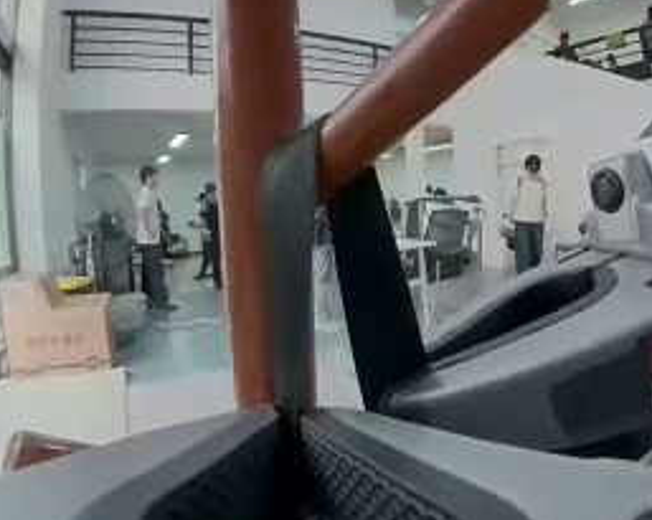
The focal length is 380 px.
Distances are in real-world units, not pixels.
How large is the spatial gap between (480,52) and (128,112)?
483.8 cm

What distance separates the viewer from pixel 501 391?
0.10 meters

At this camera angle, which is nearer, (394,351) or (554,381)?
(554,381)

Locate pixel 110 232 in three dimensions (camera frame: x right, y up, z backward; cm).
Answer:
(-184.8, 22.0, -297.8)

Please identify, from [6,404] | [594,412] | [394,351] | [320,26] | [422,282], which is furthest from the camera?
[320,26]

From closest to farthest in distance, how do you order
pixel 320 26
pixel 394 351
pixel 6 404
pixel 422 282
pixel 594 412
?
pixel 594 412 → pixel 394 351 → pixel 6 404 → pixel 422 282 → pixel 320 26

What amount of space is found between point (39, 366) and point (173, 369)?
3.086 feet

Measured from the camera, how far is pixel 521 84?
512.0 centimetres

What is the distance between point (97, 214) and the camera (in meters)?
2.81

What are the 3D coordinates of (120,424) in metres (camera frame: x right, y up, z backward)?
(-1.046, -0.886, -1.766)

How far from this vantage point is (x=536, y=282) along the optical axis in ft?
0.49

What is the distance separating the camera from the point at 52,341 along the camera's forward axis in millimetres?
2185

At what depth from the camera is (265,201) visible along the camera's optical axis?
11.5cm

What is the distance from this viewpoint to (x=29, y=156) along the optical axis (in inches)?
106.25

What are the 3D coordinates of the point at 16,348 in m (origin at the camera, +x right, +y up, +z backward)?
(-2.053, -0.647, -2.086)

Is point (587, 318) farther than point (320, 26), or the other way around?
point (320, 26)

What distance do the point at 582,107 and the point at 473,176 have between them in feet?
6.15

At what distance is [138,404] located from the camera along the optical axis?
6.551 ft

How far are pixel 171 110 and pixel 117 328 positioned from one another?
8.785 feet

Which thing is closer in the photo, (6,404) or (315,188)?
(315,188)

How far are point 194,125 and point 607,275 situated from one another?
5210 millimetres

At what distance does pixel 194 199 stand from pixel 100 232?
6.895 feet

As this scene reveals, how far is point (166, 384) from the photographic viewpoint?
227.1cm
